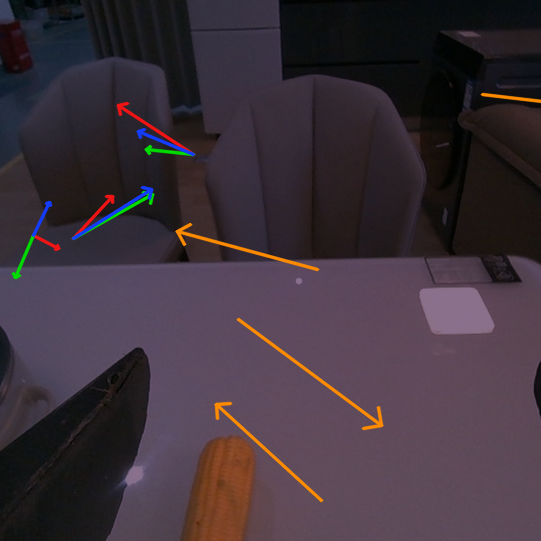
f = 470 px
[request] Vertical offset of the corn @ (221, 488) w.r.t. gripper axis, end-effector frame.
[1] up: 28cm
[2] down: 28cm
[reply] 2
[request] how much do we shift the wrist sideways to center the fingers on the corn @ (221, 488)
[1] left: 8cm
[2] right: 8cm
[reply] 1
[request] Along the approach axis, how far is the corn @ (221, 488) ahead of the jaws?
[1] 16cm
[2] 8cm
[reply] 1
